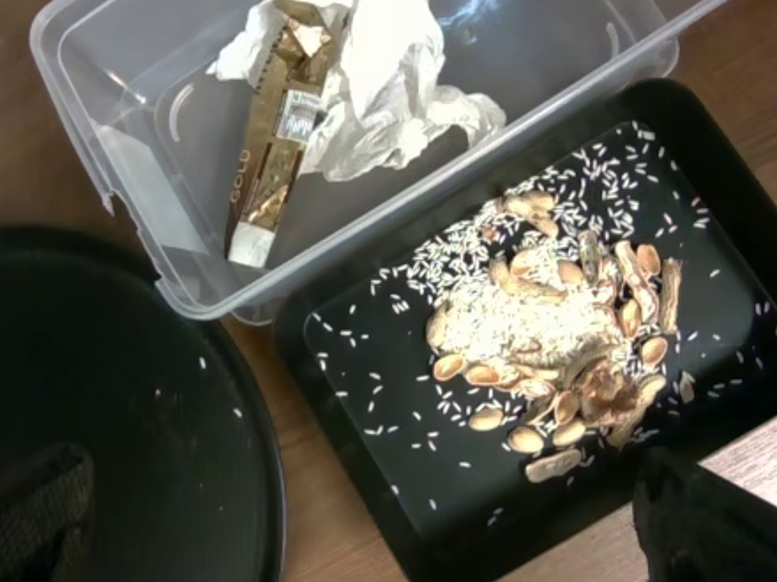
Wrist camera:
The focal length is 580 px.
To land the fingertips on the shallow black rectangular tray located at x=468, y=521, translate the gripper 2.5in right, 8.1in down and 6.8in forward.
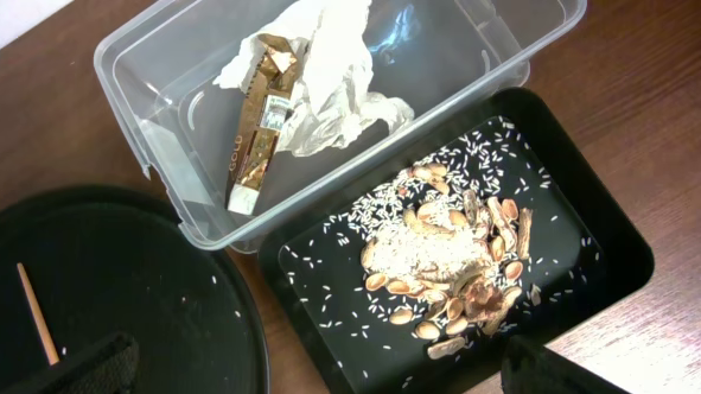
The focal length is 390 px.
To land the fingertips on the shallow black rectangular tray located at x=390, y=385, translate the gripper 2.5in right, 8.1in down and 6.8in forward.
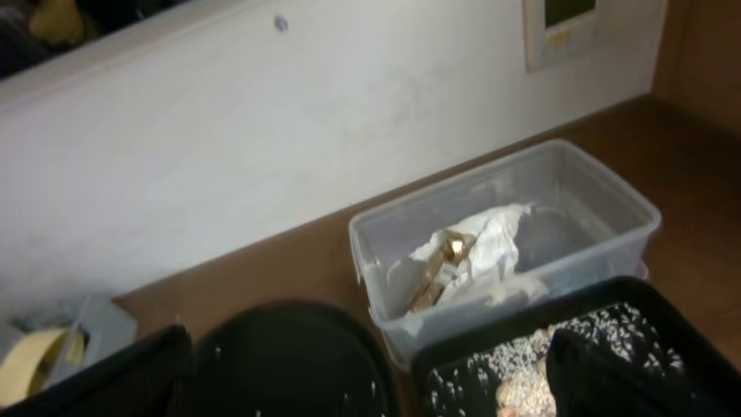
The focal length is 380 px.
To land the fingertips on the shallow black rectangular tray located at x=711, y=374, translate the gripper 12.3in right, 8.2in down and 7.0in forward.
